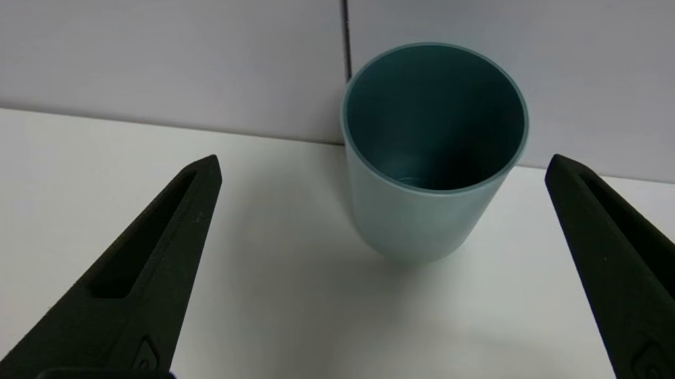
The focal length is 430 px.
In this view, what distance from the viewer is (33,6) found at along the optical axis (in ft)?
0.747

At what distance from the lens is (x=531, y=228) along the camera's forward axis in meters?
0.253

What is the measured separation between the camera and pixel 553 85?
8.28 inches

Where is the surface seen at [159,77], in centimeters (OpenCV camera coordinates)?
(-11.0, -6.9, 26.3)

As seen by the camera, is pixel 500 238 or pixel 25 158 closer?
pixel 500 238

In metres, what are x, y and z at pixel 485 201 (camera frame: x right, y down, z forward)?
(0.059, 0.005, 0.168)

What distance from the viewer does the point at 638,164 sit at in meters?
0.251

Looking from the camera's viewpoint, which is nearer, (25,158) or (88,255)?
(88,255)

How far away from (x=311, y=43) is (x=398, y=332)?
0.160 m

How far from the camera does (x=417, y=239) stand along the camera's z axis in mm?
203

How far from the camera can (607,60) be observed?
191 mm

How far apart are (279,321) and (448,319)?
94mm

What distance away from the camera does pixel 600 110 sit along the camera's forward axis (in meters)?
0.219

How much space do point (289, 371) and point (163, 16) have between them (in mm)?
196

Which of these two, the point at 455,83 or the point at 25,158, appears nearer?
the point at 455,83

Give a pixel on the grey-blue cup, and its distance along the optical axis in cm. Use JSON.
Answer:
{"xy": [431, 164], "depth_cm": 25.8}

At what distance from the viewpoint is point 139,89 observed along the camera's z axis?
28.0cm

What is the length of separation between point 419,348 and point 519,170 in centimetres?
12.9
